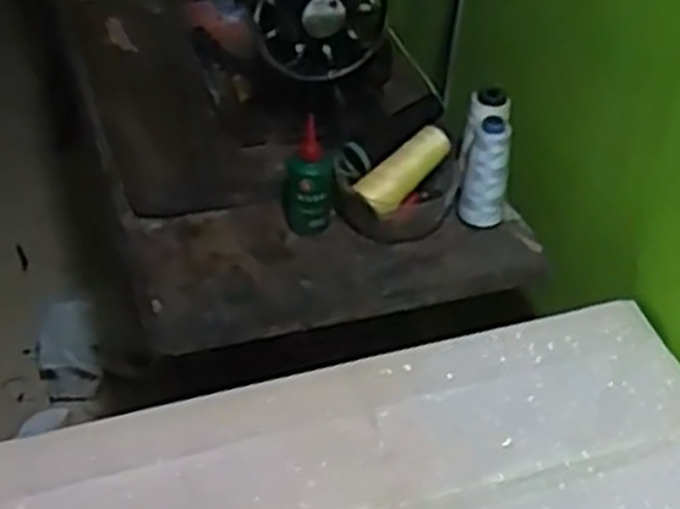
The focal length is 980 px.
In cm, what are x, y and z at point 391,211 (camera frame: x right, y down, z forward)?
(5.0, -4.1, 93.4)

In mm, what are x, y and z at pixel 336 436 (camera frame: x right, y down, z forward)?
(-2, 138, 748)

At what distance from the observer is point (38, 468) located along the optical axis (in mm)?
731

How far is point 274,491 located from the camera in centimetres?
71.9

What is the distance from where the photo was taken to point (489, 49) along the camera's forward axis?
1.06 m

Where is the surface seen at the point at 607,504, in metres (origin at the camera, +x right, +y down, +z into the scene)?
(0.199, 0.187, 0.713)

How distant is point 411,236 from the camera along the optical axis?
0.95m

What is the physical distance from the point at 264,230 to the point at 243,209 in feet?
0.10

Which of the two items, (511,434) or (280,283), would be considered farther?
(280,283)

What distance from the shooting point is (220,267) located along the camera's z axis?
0.94 m

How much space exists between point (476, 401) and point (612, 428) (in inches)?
4.37

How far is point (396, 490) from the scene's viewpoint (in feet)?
2.36

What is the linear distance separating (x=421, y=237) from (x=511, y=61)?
23.3 centimetres

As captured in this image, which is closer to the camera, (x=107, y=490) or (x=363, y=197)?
(x=107, y=490)

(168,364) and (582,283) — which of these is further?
(168,364)

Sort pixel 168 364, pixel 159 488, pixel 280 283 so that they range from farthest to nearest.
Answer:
pixel 168 364, pixel 280 283, pixel 159 488

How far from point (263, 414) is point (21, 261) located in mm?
1417

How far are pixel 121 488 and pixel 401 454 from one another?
204mm

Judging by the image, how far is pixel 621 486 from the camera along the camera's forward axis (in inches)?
28.59

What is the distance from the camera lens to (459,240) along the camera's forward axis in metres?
0.96

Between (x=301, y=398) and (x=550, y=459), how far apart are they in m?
0.20

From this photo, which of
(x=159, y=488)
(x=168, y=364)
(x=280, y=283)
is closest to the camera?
(x=159, y=488)

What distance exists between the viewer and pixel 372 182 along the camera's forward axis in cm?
93.2
